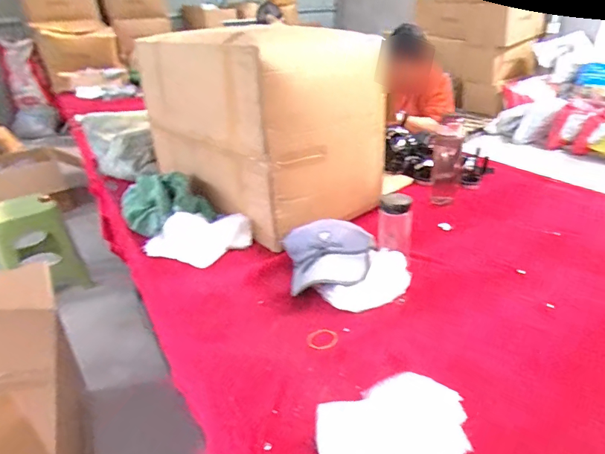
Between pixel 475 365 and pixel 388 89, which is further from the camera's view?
pixel 388 89

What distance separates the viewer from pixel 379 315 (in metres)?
0.79

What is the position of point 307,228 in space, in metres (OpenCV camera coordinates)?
(0.013, 0.004, 0.931)

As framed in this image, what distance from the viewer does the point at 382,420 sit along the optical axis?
21.74 inches

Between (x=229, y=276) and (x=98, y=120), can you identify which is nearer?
(x=229, y=276)

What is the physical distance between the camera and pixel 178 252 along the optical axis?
1058 mm

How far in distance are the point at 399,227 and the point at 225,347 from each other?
426 mm

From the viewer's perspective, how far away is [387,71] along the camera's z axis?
1.98 metres

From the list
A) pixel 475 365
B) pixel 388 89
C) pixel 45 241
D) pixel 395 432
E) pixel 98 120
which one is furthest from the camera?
pixel 45 241

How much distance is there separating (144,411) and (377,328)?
130.0 centimetres

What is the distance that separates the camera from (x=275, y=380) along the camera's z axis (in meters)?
0.66

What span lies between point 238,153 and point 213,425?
0.65 meters

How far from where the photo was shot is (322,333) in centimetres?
75.1

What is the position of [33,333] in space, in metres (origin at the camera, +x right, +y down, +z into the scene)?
(-0.909, 0.363, 1.494)

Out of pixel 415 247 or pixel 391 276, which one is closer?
pixel 391 276

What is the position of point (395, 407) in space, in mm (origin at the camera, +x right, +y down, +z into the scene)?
(129, 249, 564)

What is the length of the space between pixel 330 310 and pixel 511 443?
371 mm

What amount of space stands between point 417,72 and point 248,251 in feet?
4.90

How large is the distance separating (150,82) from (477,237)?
1.00 metres

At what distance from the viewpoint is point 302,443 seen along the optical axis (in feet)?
1.87

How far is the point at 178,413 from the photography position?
5.637 feet

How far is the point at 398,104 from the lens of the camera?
2105mm

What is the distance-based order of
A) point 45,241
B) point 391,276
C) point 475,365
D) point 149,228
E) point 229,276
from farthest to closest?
point 45,241 > point 149,228 > point 229,276 > point 391,276 > point 475,365
